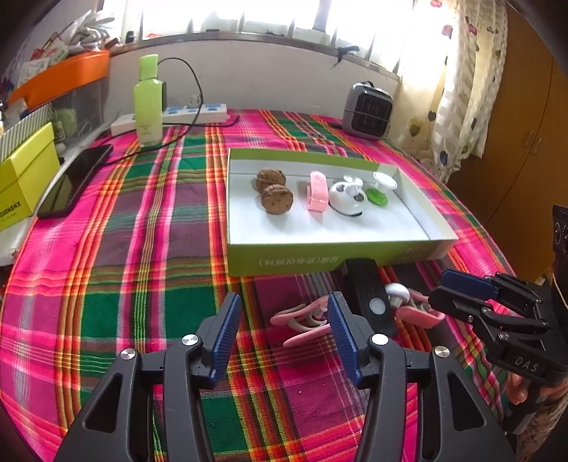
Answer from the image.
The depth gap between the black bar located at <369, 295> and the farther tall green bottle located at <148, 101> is 3.5 inches.
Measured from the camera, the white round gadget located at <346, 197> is 8.8 inches away.
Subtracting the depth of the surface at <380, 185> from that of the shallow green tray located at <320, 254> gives -3.6 inches.
